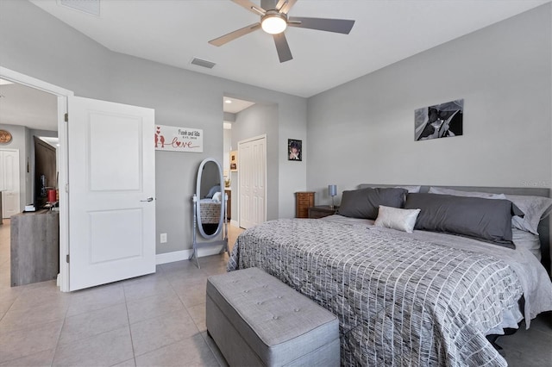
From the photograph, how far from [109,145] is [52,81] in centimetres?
75

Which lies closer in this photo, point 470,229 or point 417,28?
point 470,229

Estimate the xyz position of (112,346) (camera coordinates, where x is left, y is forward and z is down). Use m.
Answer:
(1.14, 1.79, 1.14)

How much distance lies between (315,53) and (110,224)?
318cm

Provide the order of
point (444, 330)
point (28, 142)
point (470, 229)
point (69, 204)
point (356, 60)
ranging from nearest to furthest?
point (444, 330) < point (470, 229) < point (69, 204) < point (356, 60) < point (28, 142)

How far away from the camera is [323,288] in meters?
1.59

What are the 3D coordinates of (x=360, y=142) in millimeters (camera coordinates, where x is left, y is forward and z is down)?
(-1309, 3988, -638)

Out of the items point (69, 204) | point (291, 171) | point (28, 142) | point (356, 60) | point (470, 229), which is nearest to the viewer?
point (470, 229)

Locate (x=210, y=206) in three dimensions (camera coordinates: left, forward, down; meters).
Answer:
(0.98, 3.87, 0.35)

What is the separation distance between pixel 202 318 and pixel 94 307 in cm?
104

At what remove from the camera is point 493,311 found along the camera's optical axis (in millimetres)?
1331

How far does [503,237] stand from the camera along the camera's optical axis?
2014 mm

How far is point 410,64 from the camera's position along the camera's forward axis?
3324mm

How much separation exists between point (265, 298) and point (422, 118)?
9.64 feet

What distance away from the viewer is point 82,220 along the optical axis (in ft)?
8.88

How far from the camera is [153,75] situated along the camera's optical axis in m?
3.50

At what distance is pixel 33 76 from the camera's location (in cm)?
230

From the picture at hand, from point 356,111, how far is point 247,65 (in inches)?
71.6

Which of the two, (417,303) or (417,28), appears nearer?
(417,303)

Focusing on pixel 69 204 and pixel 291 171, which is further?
pixel 291 171

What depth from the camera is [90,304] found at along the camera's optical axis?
2402 millimetres

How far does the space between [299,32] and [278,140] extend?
2.18 metres

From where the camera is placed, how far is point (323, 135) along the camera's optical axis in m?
4.68
